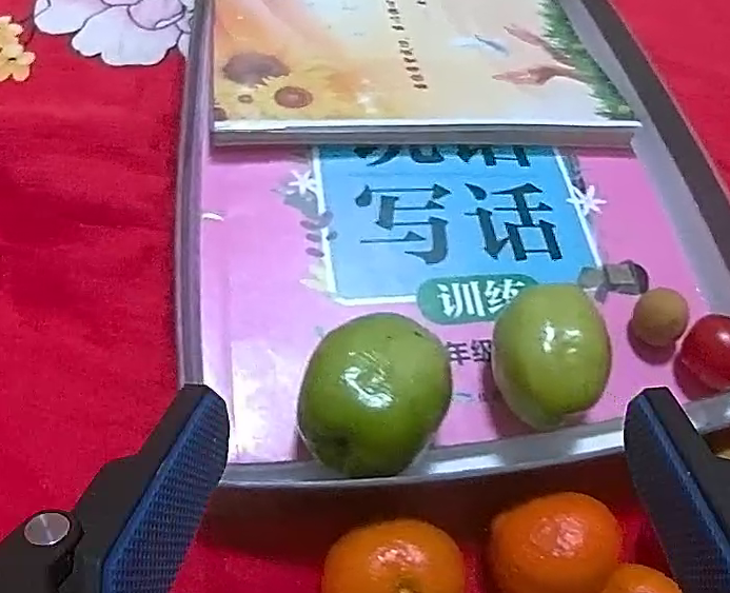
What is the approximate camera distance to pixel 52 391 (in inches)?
8.00

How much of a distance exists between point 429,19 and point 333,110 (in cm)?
9.8

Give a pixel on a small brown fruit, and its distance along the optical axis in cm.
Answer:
[659,317], 23.2 cm

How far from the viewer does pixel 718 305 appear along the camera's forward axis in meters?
0.256

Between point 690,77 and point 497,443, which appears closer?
point 497,443

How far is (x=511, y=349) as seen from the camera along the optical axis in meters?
0.203

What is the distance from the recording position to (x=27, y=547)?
0.256 ft

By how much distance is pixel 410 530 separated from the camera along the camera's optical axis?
181 millimetres

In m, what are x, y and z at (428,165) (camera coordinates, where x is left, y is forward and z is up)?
(-0.027, 0.273, 0.056)

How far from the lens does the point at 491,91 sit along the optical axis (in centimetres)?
29.1

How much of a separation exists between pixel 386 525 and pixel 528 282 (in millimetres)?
115

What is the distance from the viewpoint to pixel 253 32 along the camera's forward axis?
0.948 feet

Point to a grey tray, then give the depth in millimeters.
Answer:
[721, 231], 259 millimeters

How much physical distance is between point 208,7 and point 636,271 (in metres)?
0.236

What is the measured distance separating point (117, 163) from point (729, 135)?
0.316 meters

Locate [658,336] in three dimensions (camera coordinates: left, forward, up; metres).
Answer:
(-0.113, 0.235, -0.018)

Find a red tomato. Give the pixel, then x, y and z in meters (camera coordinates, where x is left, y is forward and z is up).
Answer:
(717, 349), at (-0.133, 0.221, -0.023)

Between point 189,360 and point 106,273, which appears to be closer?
point 189,360

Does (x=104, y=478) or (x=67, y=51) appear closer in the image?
(x=104, y=478)

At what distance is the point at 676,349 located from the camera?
0.801ft
